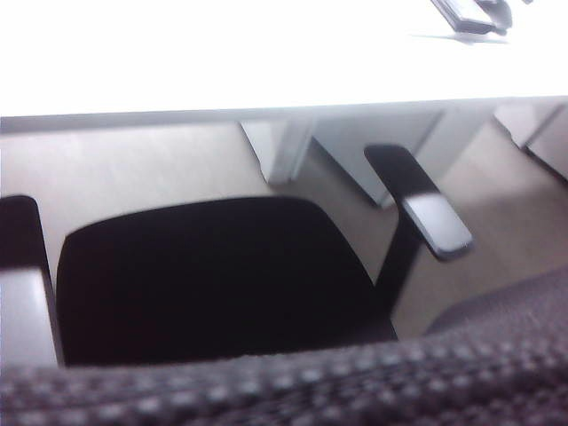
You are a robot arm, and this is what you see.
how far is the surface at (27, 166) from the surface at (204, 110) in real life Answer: ~106 cm
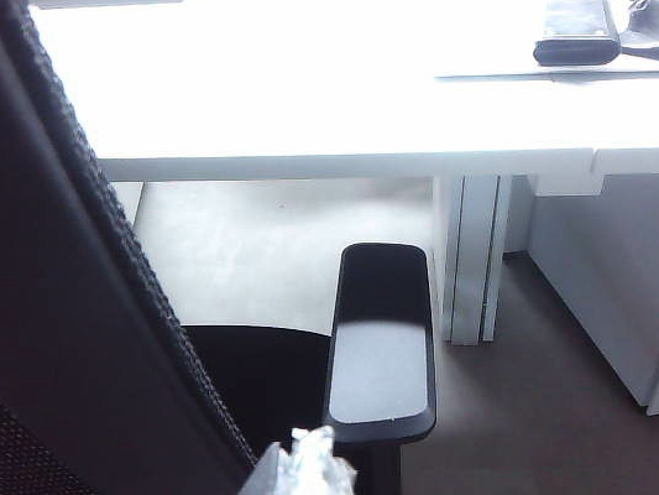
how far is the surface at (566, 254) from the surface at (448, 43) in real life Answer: ~73 cm
